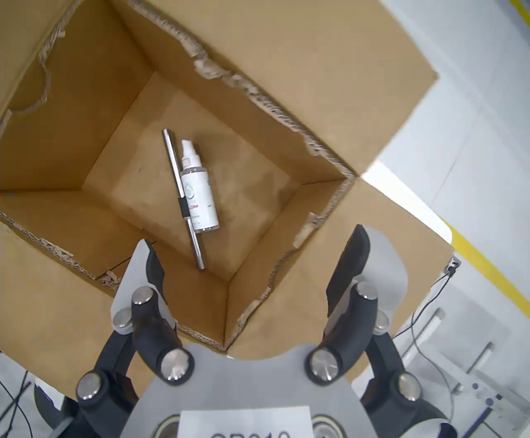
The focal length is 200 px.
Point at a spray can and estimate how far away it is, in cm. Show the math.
Location: (197, 191)
Endpoints: (186, 140), (207, 231)
Apparent size = sqrt((207 - 186)**2 + (231 - 140)**2) = 93 px
Actual size ~ 14.0 cm
Distance from the camera = focal length * actual size / apparent size = 200 * 14.0 / 93 = 30.1 cm
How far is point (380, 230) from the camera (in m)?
0.20
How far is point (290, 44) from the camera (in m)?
0.16
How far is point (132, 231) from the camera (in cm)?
31.0
